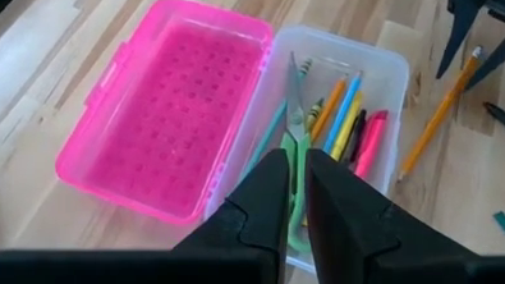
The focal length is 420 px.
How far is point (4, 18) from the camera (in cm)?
46.7
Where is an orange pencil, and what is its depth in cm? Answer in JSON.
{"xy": [414, 152], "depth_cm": 39.4}
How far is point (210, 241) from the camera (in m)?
0.061
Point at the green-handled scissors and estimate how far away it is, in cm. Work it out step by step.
Location: (298, 136)
Endpoints: (295, 63), (295, 250)
Size in the image = 250 − 63 = 187 px
Real size ≈ 18.1 cm
Distance = focal length × real size / size in the image = 420 × 18.1 / 187 = 40.7 cm
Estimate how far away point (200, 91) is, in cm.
41.9
